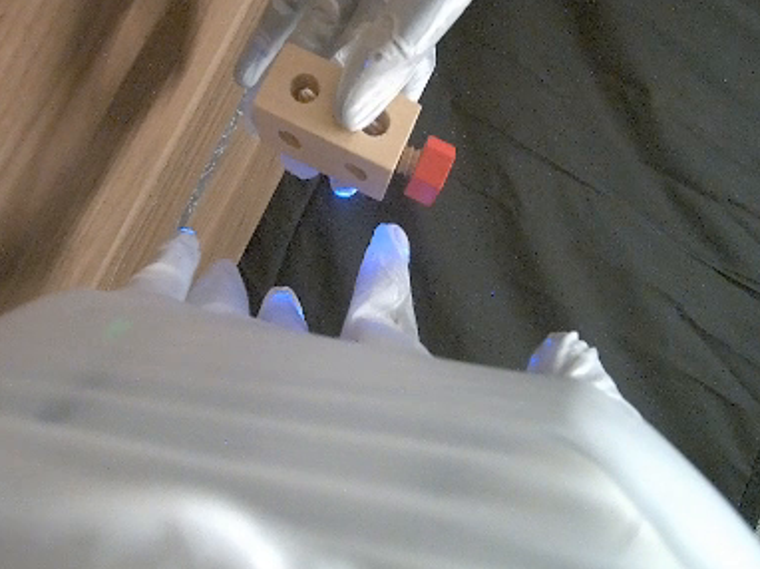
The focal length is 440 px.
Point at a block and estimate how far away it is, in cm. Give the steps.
Location: (329, 106)
Edges: (259, 85), (403, 156)
Size in pixels = √((403 − 259)² + (156 − 85)²) = 161 px
Physical size ≈ 6.7 cm
Distance from the camera = focal length × physical size ÷ size in pixels = 440 × 6.7 ÷ 161 = 18.3 cm
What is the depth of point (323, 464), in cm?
6.0
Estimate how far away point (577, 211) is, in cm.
67.5
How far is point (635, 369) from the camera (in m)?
0.654
